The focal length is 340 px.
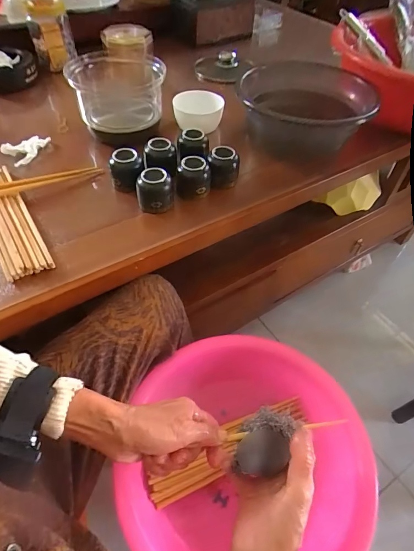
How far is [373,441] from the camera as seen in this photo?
77.9cm

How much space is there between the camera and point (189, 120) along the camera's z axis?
0.62m

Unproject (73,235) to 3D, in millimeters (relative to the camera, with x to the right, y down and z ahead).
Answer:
(-182, -55, 468)

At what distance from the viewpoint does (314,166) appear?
23.65 inches

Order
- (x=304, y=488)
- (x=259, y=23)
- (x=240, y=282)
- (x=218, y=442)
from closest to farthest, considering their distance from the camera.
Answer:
(x=304, y=488), (x=218, y=442), (x=240, y=282), (x=259, y=23)

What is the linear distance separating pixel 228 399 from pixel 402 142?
1.890 feet

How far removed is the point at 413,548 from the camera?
66.1cm

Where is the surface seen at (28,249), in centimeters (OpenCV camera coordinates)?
(-22.4, -3.3, 43.1)

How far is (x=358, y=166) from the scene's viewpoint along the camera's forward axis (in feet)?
2.01

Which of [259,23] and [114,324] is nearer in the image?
[114,324]

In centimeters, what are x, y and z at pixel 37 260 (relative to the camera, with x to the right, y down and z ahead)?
(-20.6, -1.8, 41.8)

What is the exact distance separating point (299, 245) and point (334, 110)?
277mm

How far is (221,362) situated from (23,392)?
305 mm

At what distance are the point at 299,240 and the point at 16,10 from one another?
80.6 centimetres

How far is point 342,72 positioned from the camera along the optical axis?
64.8 centimetres

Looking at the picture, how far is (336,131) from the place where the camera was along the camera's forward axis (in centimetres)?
56.0

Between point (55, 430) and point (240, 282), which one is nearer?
point (55, 430)

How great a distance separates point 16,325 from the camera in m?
0.41

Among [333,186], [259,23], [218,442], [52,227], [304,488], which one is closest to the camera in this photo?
[304,488]

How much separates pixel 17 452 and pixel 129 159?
0.40 metres

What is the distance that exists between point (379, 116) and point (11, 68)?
0.78 meters

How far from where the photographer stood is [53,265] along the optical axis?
0.43 meters

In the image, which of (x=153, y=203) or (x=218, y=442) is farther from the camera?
(x=153, y=203)
